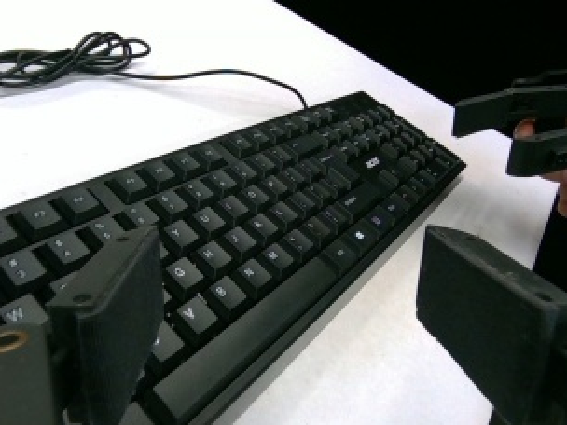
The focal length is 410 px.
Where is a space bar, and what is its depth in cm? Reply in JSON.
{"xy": [194, 383], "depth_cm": 15.2}
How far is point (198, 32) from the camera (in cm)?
43.5
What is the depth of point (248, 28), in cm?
49.2
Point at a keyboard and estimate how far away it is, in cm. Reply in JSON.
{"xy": [276, 204], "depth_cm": 23.8}
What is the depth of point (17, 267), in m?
0.16
